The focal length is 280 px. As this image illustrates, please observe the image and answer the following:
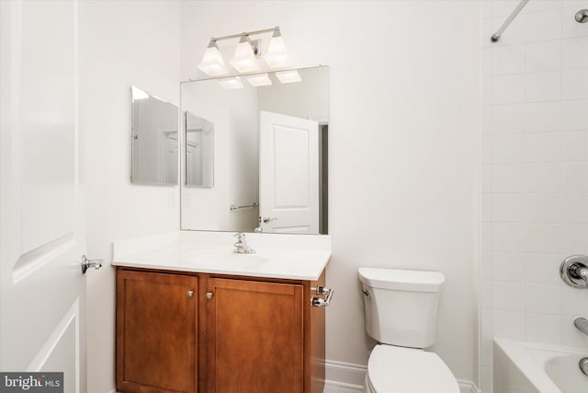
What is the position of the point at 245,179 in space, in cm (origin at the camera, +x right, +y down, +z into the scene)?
(-32, -11, 188)

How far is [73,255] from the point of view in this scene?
739 mm

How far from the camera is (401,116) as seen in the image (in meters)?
1.69

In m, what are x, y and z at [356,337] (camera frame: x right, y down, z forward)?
(0.38, 0.86, 1.74)

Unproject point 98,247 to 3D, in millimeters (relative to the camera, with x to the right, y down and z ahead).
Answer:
(-961, 249, 1401)

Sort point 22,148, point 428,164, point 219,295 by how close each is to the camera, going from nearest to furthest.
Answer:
point 22,148 → point 219,295 → point 428,164

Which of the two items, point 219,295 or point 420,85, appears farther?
point 420,85

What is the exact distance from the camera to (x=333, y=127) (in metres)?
1.78

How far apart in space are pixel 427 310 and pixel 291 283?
74 centimetres

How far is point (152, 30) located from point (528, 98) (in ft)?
7.09

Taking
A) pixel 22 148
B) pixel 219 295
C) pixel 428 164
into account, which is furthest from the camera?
pixel 428 164

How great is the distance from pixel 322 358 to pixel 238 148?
1.40 metres

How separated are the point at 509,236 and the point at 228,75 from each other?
77.0 inches

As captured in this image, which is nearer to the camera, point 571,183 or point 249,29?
point 571,183

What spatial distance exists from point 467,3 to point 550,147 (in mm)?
911

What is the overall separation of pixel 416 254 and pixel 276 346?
0.94 meters

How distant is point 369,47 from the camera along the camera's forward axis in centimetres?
173

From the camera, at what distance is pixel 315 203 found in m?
1.80

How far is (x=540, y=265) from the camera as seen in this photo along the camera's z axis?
1444 mm

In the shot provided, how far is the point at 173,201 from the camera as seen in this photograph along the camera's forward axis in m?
1.95

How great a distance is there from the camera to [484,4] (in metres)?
1.53

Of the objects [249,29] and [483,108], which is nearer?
[483,108]

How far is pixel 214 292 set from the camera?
1387mm
